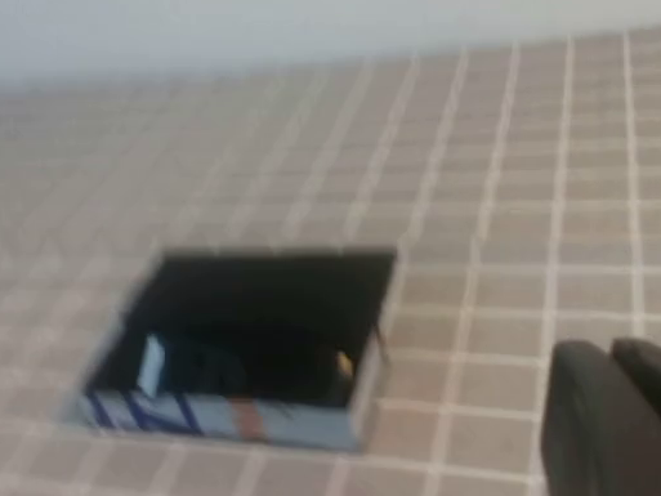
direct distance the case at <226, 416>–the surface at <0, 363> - 189mm
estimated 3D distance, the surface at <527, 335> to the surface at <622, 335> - 50mm
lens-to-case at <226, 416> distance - 405mm
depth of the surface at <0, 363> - 504mm
